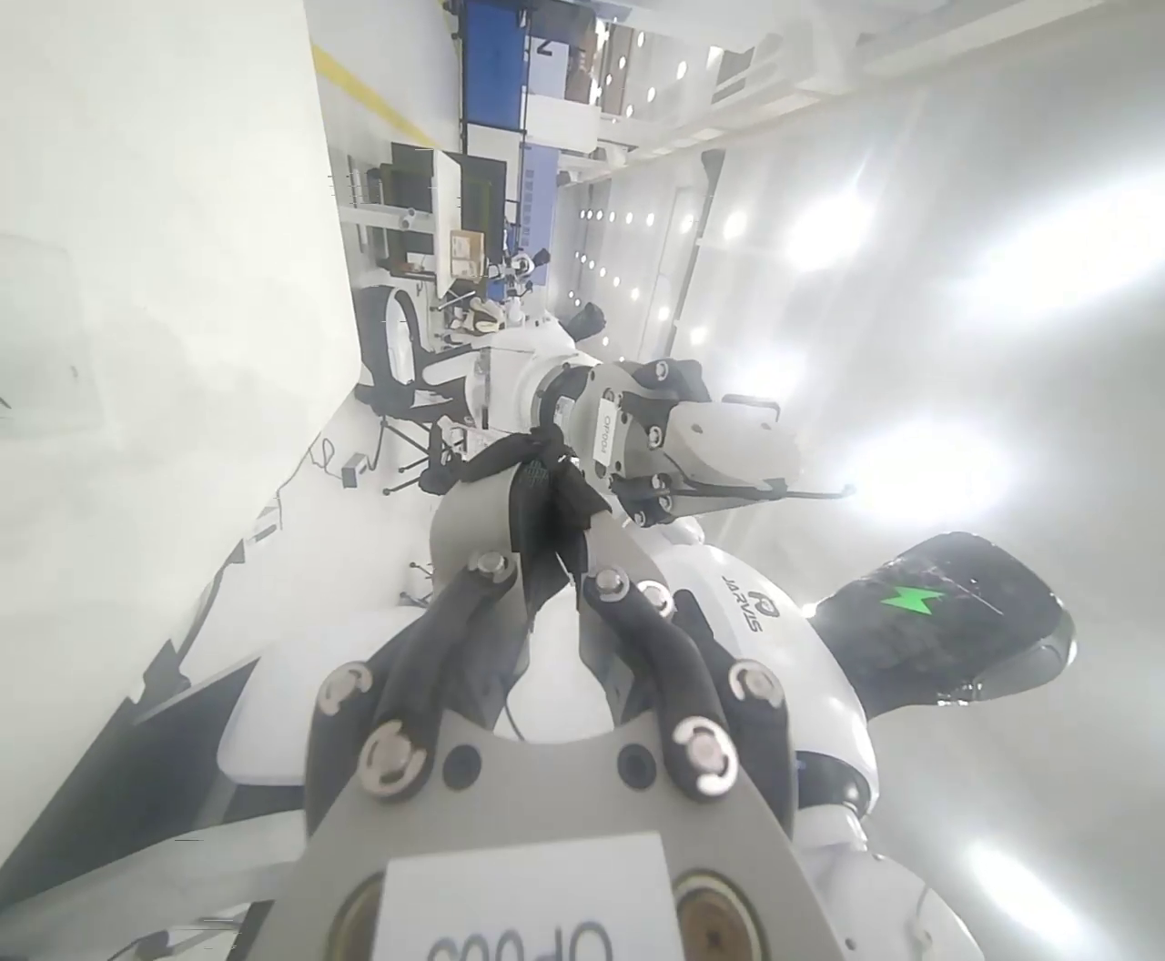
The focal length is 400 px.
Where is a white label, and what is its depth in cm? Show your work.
Pixel: (596, 899)
Edge pixels: (383, 897), (672, 897)
Apparent size = 672 - 383 = 289 px
Real size: about 3.4 cm
Depth = focal length * real size / apparent size = 400 * 3.4 / 289 = 4.7 cm
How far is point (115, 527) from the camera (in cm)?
28.7
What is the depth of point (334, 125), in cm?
203.4
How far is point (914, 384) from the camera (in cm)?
374.2
